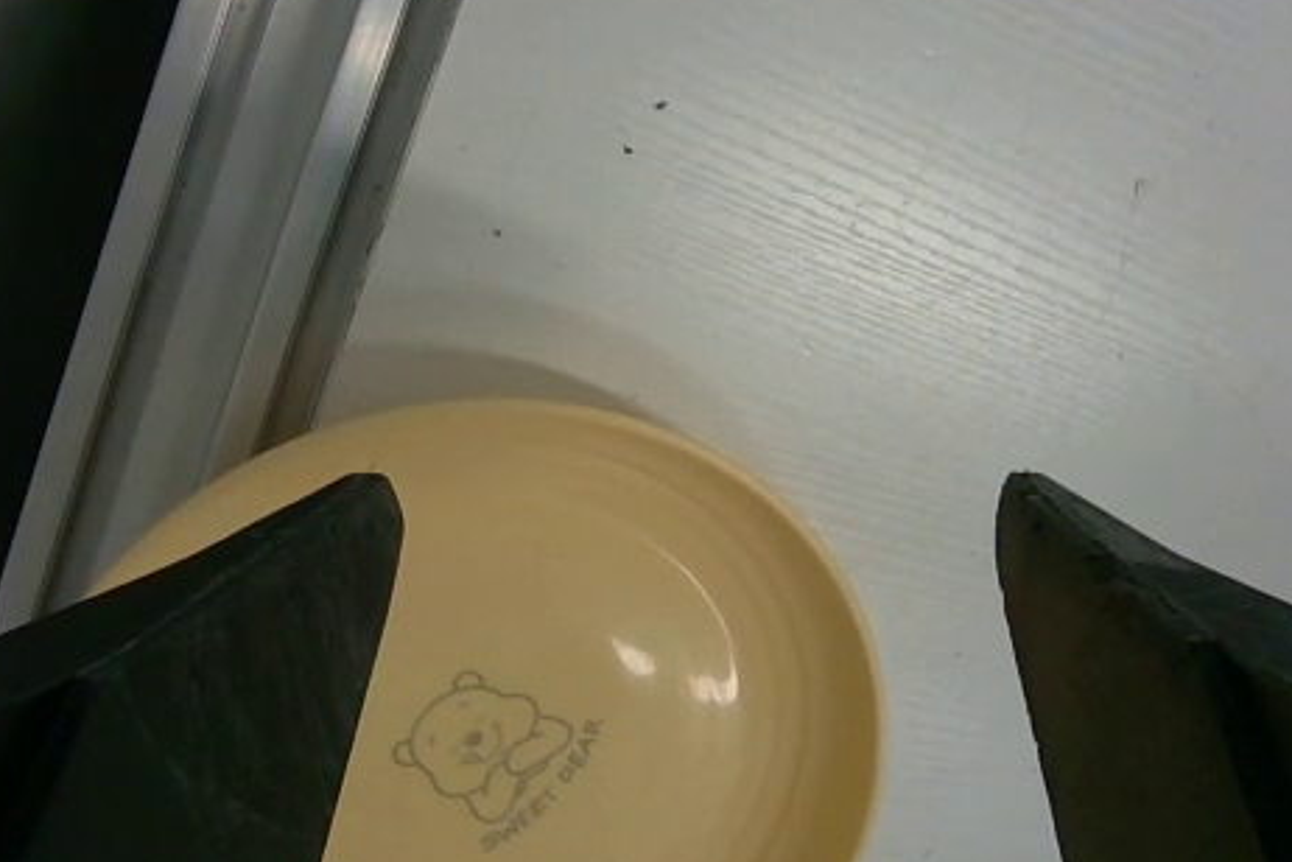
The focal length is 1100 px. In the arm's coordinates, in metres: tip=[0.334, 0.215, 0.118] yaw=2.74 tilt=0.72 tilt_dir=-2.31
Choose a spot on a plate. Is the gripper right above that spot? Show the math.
Plate: pixel (602, 815)
Where the gripper would land: (573, 347)
Error right in the picture ≈ 0.003 m
Error up in the picture ≈ -0.126 m
Picture right, in the arm's axes = (cos(yaw), sin(yaw)) = (cos(2.74), sin(2.74)) = (-0.920, 0.391)
Picture up, in the arm's axes = (-sin(yaw), cos(yaw)) = (-0.391, -0.920)
Move = error right * picture right + error up * picture up = 0.003 * (-0.920, 0.391) + (-0.126) * (-0.391, -0.920) = (0.047, 0.117) m
Goal = tip + move = (0.334, 0.215) + (0.047, 0.117) = (0.381, 0.332) m
Length of the move = sqrt(0.047^2 + 0.117^2) = 0.126 m
Lined up (within 0.02 m)? 0.126 >= 0.02, so no
